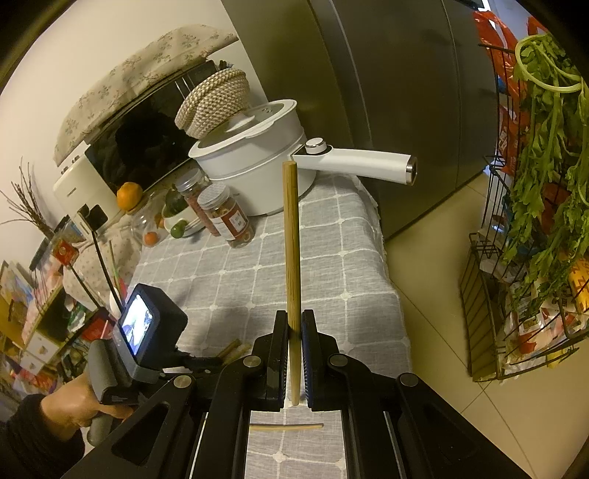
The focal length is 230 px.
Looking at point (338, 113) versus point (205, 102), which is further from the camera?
point (338, 113)

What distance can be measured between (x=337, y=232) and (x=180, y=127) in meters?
0.372

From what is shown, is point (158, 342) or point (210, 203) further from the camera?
point (210, 203)

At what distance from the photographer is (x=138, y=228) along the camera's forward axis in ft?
1.734

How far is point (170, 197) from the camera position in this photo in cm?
46.9

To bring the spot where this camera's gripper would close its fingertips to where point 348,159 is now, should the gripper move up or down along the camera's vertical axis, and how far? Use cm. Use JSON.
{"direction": "up", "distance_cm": 18.2}

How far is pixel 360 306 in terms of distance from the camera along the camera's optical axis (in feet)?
0.889

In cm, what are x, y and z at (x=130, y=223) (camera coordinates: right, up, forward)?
(-54.1, 11.4, 59.1)

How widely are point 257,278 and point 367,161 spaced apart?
24.4 cm

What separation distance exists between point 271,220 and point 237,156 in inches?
5.73

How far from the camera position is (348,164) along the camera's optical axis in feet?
1.006

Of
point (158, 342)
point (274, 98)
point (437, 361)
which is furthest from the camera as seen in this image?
point (274, 98)

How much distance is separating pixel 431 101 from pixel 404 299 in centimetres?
54.0

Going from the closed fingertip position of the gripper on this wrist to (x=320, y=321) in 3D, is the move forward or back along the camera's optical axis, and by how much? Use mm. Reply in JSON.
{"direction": "forward", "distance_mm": 148}

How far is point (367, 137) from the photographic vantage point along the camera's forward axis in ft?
1.354

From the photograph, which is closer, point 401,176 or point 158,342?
point 158,342

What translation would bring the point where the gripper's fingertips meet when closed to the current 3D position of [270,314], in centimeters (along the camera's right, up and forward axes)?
(-3.7, -4.1, 18.1)

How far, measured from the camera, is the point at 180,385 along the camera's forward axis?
59 millimetres

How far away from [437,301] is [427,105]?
0.515m

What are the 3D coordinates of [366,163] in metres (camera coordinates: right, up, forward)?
(0.099, 0.134, 0.286)

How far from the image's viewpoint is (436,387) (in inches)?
15.42

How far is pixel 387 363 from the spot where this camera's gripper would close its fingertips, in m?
0.153

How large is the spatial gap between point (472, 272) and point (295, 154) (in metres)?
0.430

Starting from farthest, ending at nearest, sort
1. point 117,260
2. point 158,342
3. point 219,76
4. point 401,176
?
point 117,260 → point 219,76 → point 401,176 → point 158,342

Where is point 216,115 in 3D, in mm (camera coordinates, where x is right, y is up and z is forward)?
(-141, 255, 326)

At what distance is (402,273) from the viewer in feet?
1.994

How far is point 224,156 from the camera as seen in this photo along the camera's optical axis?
33.0 cm
